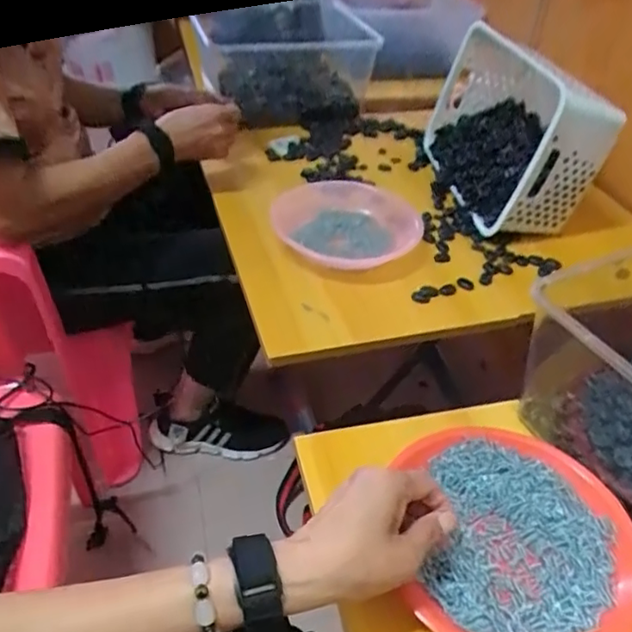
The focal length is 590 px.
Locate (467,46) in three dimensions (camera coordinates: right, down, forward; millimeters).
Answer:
(225, -398, 881)

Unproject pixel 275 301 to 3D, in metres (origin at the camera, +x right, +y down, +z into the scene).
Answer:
(-0.050, -0.017, 0.732)

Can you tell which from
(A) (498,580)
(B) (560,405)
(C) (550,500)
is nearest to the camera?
(A) (498,580)

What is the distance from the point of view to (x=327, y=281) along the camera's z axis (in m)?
0.709

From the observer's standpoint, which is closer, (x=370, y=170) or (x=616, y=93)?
(x=370, y=170)

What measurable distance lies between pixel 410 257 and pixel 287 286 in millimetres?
165

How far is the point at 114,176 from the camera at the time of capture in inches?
29.05

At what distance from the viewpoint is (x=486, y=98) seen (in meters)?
0.934

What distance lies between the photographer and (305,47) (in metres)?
1.123

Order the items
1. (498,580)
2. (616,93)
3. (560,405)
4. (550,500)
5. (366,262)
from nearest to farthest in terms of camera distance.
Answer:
(498,580)
(550,500)
(560,405)
(366,262)
(616,93)

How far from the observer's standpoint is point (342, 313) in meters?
0.730

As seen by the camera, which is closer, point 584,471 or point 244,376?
point 584,471

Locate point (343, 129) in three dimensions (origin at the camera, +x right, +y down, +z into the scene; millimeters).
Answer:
(46, -316, 1007)

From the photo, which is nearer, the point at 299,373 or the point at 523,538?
the point at 523,538

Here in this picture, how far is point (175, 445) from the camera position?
1088 millimetres

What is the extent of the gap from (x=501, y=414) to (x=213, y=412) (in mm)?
606

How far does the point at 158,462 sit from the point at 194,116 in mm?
650

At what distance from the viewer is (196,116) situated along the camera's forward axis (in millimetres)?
733

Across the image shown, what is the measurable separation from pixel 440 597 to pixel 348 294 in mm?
383

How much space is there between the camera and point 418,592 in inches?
16.54

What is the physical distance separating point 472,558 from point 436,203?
0.557 meters

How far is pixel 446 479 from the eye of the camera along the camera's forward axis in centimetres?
48.9

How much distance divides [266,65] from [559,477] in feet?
2.755
